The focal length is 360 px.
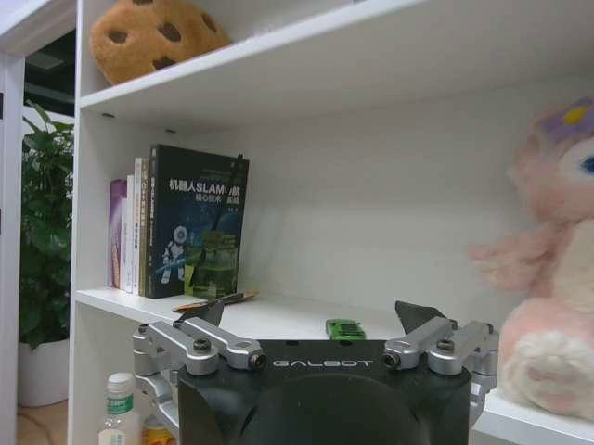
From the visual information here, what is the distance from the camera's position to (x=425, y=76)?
1.460 ft

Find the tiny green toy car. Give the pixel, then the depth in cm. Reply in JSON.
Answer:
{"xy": [344, 328], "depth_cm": 39.9}

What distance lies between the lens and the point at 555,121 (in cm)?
37.3

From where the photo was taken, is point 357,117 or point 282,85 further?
point 357,117

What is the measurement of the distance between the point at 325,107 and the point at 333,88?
0.282 feet

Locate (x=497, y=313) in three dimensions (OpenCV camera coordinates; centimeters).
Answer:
(26.6, 11.5, 46.7)

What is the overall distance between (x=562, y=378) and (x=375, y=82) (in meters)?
0.373

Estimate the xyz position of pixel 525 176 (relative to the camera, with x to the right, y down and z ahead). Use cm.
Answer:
(24.7, -5.1, 38.1)

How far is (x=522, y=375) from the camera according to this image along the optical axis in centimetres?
26.2

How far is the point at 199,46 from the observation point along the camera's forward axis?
0.660 m

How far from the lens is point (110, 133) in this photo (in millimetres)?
698

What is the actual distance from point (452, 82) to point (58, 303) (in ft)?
6.870

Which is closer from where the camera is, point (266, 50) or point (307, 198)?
point (266, 50)

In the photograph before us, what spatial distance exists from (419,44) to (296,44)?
0.125 metres

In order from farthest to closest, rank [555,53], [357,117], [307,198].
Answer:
[307,198] → [357,117] → [555,53]

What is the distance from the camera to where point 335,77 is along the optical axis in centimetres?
45.9

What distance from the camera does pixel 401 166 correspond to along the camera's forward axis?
544mm

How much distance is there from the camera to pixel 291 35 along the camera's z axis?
1.204 ft
